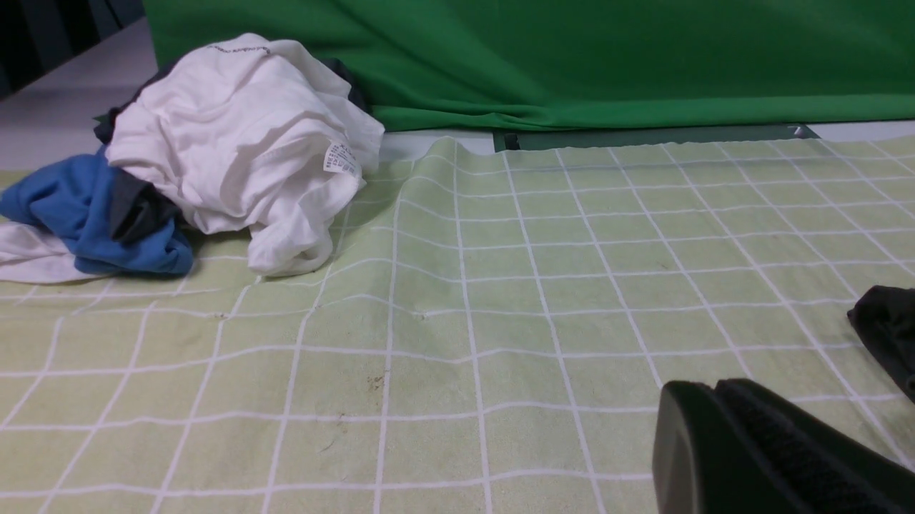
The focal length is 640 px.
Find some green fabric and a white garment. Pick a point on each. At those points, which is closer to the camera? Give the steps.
Green fabric: at (462, 63), depth ≈ 61.1 cm
White garment: at (246, 136), depth ≈ 43.4 cm
Comparison: 43.4 < 61.1
Answer: white garment
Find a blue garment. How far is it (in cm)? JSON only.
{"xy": [58, 200], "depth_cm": 42.6}
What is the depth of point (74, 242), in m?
0.417
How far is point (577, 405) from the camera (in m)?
0.319
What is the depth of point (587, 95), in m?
0.634
